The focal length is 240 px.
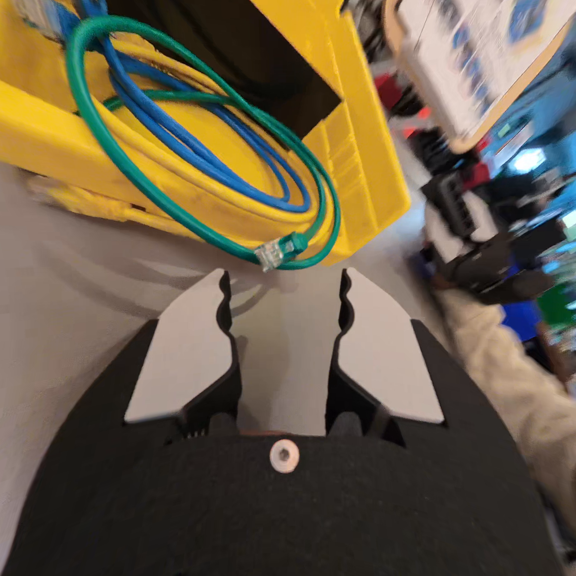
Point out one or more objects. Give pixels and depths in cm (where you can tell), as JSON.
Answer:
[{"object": "pale tabletop", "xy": [78, 280], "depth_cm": 11.7}, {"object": "blue cord", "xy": [199, 149]}, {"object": "yellow bin", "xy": [358, 124], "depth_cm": 20.8}, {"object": "green ethernet cord", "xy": [103, 137]}, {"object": "yellow cord", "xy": [226, 195]}]

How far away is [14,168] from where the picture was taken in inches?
4.57

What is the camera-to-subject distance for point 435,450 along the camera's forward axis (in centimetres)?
5.3

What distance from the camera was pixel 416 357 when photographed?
0.075m

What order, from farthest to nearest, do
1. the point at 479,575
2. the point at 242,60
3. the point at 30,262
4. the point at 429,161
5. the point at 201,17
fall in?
1. the point at 429,161
2. the point at 242,60
3. the point at 201,17
4. the point at 30,262
5. the point at 479,575

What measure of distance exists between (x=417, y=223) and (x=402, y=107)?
14.997 feet

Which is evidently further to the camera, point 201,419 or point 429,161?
point 429,161

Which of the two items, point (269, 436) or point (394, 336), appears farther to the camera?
point (394, 336)

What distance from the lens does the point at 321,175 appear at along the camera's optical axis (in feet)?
0.690

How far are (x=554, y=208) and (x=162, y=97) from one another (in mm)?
7467

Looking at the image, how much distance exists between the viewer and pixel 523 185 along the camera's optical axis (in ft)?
7.948

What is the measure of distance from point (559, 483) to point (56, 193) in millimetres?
644

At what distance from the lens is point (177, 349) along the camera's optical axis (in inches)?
3.06

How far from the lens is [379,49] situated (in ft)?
12.775

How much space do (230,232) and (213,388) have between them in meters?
0.099

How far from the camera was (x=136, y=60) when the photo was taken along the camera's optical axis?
0.520 feet

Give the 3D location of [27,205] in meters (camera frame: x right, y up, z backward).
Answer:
(-0.124, 0.039, -0.115)

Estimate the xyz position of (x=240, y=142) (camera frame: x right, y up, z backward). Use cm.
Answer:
(-4.4, 13.6, -22.5)
